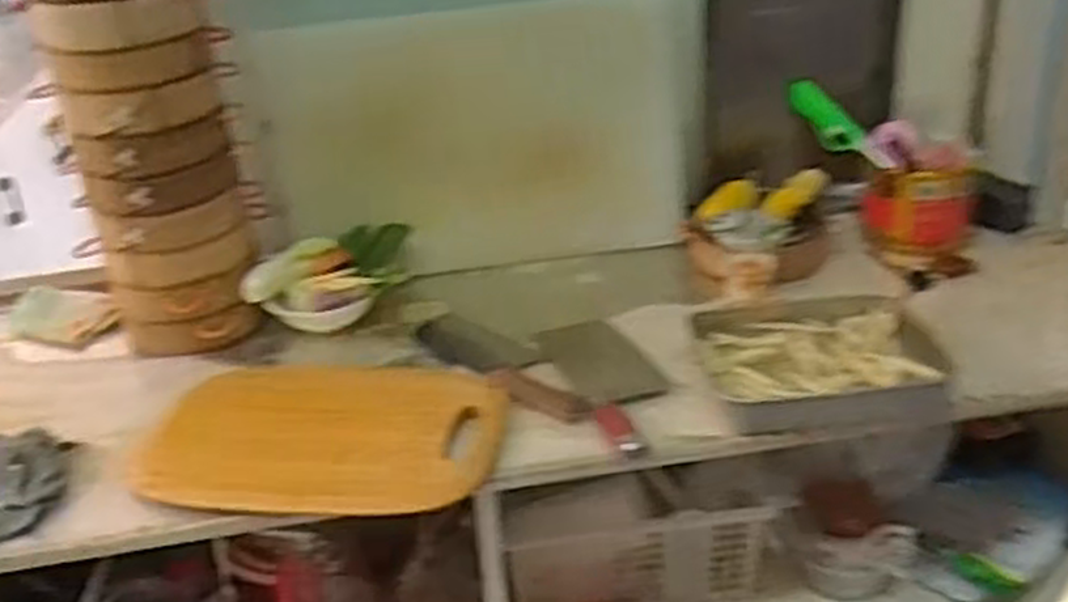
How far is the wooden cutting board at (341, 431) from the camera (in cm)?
100.9
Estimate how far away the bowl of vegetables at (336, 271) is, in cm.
124.7
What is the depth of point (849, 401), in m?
1.040
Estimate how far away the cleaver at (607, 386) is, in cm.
106.8
